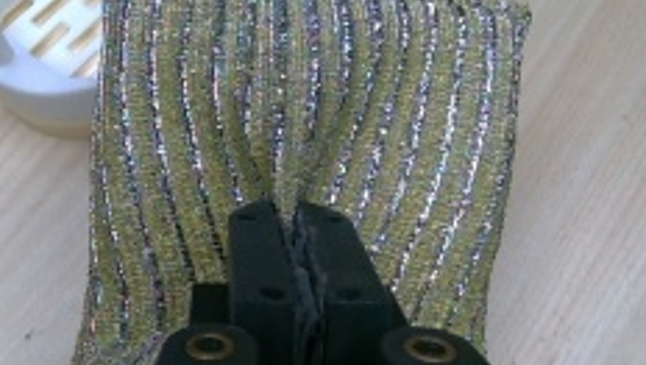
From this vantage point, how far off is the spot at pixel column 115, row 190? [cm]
Approximately 13.2 centimetres.

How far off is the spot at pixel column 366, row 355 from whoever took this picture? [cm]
Approximately 8.0 centimetres.

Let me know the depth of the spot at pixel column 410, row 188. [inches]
Approximately 5.5 inches.

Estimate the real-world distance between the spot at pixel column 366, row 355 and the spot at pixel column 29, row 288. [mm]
Approximately 129 millimetres.

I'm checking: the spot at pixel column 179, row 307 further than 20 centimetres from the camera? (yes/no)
No.

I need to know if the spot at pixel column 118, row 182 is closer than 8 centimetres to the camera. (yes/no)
No.

